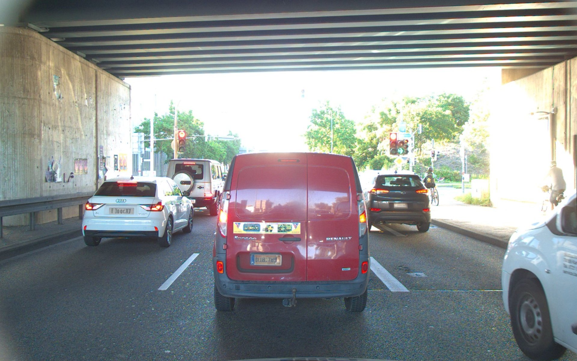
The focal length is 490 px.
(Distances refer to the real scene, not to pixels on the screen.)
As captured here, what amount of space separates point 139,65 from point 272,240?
14358mm

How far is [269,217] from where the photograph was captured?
16.7 ft

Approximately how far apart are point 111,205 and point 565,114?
43.2ft

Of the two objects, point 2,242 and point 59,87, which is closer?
point 2,242

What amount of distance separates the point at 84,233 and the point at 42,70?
4.25 meters

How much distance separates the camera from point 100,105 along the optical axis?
16599 mm

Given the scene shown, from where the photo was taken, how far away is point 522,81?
686 inches

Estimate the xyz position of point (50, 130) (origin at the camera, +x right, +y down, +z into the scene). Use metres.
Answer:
(-6.52, -1.21, 13.03)

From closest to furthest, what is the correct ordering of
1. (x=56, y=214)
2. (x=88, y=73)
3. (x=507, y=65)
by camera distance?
(x=56, y=214) → (x=88, y=73) → (x=507, y=65)

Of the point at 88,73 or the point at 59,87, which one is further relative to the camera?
the point at 88,73

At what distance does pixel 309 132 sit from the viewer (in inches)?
2929

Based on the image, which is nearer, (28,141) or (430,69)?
(28,141)

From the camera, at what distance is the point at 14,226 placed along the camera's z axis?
11990mm

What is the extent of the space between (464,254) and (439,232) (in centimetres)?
361

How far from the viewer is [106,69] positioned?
18866 millimetres

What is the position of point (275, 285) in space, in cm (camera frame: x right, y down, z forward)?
(-18, 106, 499)

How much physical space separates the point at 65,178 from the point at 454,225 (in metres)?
11.3

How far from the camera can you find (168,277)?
7284 mm

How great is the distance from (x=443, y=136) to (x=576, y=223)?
7141 cm

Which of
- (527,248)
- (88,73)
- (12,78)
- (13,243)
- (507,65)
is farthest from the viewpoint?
(507,65)

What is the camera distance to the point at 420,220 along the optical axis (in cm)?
1271

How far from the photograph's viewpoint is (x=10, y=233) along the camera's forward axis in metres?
10.8

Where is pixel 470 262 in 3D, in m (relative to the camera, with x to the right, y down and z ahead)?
(3.17, 1.45, 8.69)
